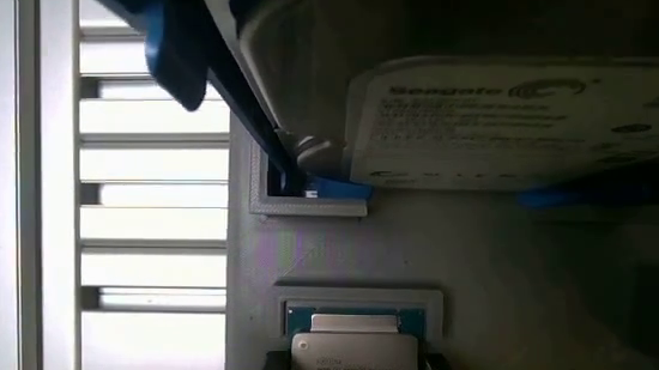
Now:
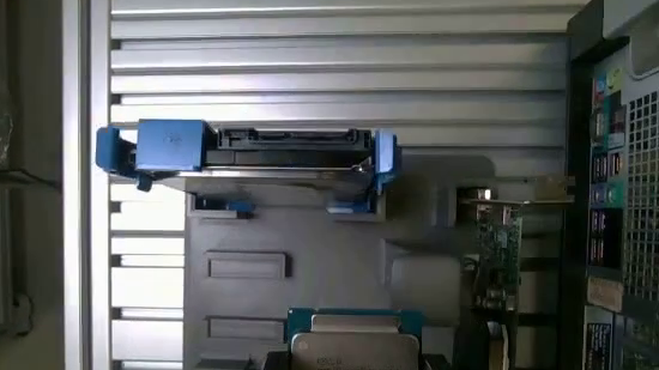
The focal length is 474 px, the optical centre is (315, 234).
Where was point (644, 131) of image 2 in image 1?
out of view
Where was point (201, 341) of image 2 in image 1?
out of view
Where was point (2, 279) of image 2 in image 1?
out of view
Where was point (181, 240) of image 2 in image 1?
[218, 258]
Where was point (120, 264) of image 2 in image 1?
[98, 303]
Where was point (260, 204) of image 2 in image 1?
[383, 187]
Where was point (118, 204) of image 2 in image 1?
[93, 188]
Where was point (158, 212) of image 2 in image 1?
[173, 204]
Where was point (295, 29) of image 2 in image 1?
out of view
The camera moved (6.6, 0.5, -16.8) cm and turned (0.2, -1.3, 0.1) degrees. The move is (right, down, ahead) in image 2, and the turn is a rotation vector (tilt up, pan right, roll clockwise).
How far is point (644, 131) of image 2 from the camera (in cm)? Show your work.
In image 1: out of view, so can't triangulate
Estimated depth ~ 25.4 cm
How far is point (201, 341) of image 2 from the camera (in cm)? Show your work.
In image 1: out of view, so can't triangulate
Estimated depth ~ 33.8 cm
